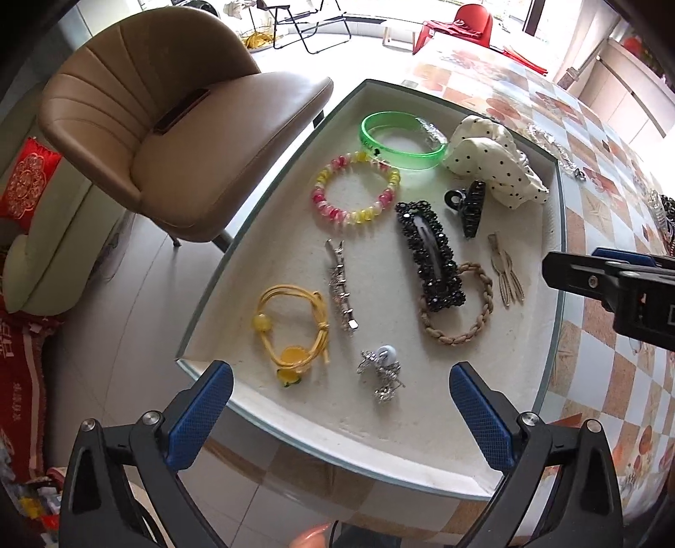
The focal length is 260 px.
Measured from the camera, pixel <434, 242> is 16.1cm away.
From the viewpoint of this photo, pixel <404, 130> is 20.8cm away.
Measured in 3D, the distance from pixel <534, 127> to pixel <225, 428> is 45.8cm.
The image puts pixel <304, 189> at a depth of 18.5cm.
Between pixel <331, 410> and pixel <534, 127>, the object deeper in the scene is pixel <534, 127>.
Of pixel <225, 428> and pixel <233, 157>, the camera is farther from pixel <233, 157>.
